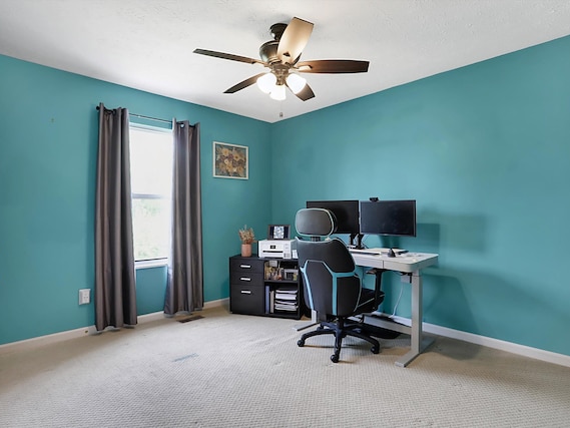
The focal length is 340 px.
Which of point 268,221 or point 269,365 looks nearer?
point 269,365

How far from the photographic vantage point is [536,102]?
8.64ft

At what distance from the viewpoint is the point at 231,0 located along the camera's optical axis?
2.03m

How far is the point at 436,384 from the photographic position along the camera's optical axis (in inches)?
88.9

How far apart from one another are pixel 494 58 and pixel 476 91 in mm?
272

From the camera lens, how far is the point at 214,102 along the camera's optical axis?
12.9 feet

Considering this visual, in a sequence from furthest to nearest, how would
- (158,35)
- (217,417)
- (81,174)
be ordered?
(81,174), (158,35), (217,417)

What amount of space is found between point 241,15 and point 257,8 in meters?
0.13

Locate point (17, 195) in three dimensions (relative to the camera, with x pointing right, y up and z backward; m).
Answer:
(-2.20, 0.15, -2.75)

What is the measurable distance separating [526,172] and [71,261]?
3926 mm

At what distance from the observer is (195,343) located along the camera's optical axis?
2.95m

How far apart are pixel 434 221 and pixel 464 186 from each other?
1.32ft

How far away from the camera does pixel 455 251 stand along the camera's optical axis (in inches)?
121

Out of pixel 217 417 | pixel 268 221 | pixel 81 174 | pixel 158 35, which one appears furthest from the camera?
pixel 268 221

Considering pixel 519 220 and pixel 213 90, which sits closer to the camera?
pixel 519 220

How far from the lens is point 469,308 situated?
2984 mm

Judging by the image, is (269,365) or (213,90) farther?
(213,90)

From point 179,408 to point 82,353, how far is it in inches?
49.7

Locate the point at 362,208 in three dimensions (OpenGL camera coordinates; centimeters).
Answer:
(77, 5, -339)

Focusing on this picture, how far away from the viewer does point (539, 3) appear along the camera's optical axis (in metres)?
2.10

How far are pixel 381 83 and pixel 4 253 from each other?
3653 millimetres

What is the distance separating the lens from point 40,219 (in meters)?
2.87

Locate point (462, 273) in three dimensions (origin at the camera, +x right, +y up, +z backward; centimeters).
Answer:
(158, -53, -303)
